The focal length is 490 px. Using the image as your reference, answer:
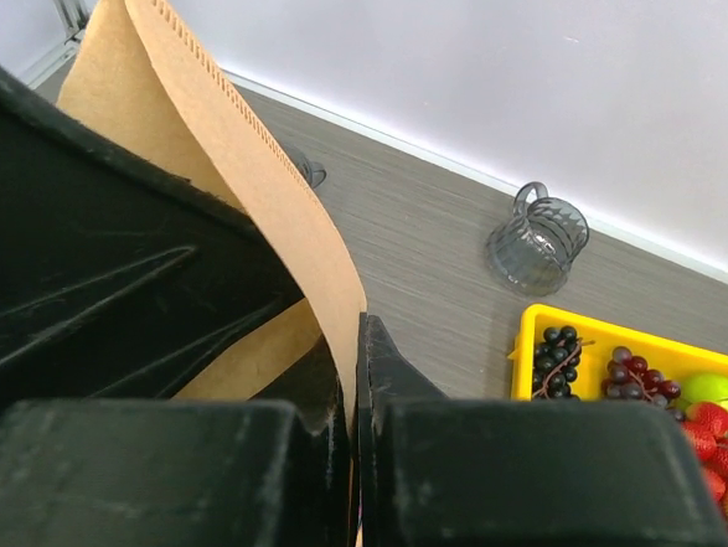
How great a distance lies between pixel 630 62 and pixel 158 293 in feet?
1.92

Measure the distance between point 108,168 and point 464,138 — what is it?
2.139 ft

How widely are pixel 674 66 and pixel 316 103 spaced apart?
0.45m

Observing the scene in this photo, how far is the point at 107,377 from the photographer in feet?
0.30

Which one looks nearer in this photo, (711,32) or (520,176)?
(711,32)

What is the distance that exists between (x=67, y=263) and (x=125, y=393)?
2.9 centimetres

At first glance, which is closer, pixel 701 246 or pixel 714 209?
pixel 714 209

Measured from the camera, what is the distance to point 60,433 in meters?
0.03

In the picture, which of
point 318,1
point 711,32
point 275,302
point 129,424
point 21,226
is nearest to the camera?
point 129,424

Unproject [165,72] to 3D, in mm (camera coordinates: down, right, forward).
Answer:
(-38, -37, 90)

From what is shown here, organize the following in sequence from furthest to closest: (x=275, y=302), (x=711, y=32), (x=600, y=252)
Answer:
(x=600, y=252), (x=711, y=32), (x=275, y=302)

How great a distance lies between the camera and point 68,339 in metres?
0.08

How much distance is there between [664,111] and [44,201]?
63.9 centimetres

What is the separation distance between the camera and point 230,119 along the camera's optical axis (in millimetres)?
104

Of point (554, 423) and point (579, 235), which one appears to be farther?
point (579, 235)

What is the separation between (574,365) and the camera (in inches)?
21.04

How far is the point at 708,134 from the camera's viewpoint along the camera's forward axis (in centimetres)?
55.0

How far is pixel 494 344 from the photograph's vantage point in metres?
0.57

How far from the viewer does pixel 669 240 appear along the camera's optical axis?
2.252 ft

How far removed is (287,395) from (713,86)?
0.61 meters

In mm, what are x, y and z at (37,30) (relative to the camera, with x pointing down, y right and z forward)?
(-355, -475, 697)

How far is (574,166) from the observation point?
650mm

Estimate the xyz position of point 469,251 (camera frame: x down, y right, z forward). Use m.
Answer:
(-0.029, 0.137, 0.630)
